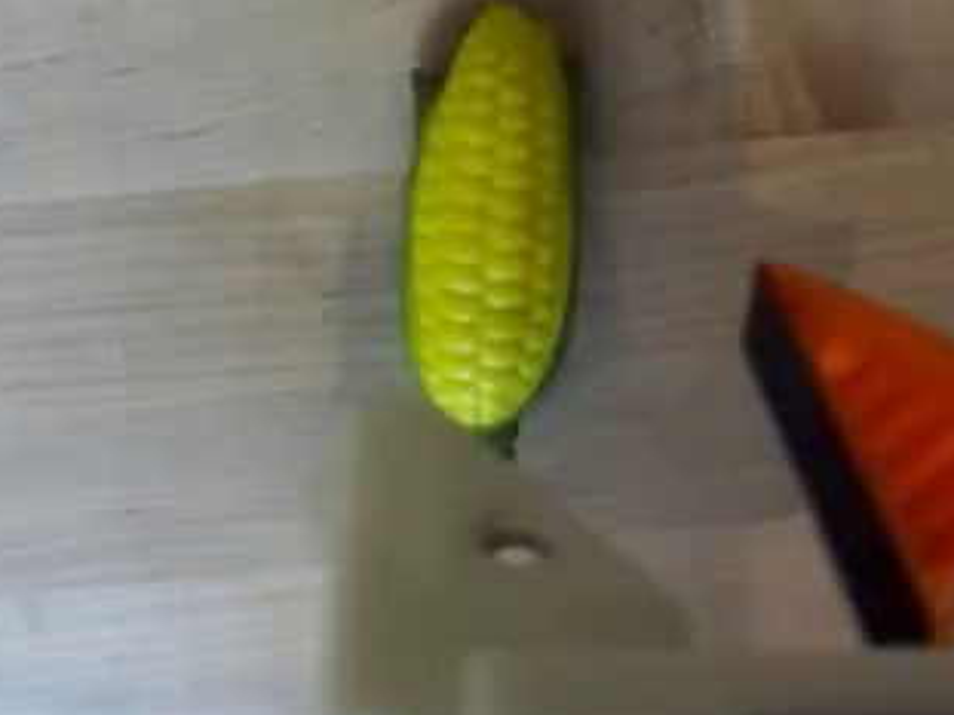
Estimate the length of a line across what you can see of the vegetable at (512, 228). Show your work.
True size ≈ 3.4 cm
Edge pixels: (403, 228), (578, 228)
Size in the image = 578 - 403 = 175 px
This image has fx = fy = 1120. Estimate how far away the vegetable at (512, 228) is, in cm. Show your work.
Depth = focal length · true size / size in the image = 1120 · 3.4 / 175 = 21.8 cm
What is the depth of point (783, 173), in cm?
24.5
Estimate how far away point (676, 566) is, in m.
0.268
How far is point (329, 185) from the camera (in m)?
0.240
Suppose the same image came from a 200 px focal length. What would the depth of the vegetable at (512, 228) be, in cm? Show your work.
Depth = focal length · true size / size in the image = 200 · 3.4 / 175 = 3.9 cm
